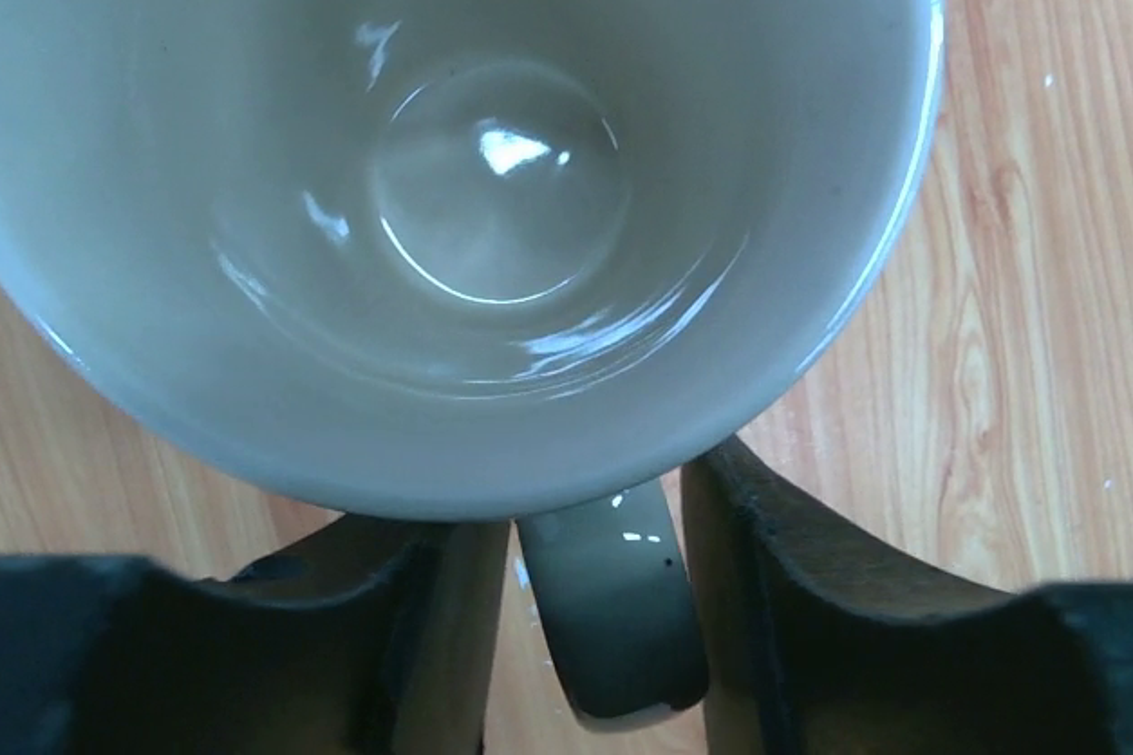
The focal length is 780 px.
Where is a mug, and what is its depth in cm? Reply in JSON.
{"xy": [429, 167], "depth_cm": 17.2}
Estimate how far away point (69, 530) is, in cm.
20.1
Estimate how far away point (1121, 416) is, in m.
0.23
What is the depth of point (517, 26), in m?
0.16
